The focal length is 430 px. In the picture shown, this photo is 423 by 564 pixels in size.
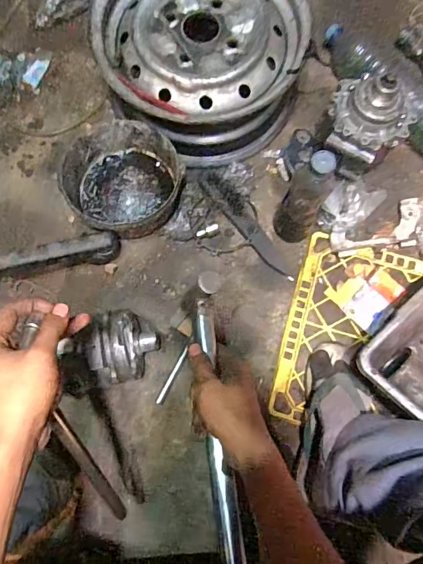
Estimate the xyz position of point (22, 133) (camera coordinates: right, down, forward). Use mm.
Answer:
(-350, -275, 803)

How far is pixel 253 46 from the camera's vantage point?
2.250 ft

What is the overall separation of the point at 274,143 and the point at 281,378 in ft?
1.39

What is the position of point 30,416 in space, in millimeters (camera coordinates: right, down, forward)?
(-143, 106, 344)

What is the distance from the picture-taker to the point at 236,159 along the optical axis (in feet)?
2.56

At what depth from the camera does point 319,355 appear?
711 mm

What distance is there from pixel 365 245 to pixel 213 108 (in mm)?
344

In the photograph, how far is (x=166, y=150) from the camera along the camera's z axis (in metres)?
0.74

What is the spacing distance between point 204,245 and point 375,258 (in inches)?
11.70

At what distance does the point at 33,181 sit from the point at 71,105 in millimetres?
163

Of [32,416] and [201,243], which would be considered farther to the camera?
[201,243]

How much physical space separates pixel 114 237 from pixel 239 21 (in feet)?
1.33

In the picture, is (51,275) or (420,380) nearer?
(420,380)

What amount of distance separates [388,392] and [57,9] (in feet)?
2.90

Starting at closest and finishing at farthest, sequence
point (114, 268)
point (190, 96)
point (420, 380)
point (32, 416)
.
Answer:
point (32, 416) → point (420, 380) → point (190, 96) → point (114, 268)

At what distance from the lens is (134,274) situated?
75.7 centimetres

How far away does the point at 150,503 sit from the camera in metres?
0.68

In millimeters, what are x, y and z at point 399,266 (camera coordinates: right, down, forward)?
(322, -27, 745)

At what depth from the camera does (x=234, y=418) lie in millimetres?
417

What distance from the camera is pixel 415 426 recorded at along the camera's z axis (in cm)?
52.8

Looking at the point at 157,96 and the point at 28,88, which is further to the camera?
the point at 28,88

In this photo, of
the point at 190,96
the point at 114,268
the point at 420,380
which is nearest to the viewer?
the point at 420,380

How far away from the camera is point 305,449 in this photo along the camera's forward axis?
2.187 ft
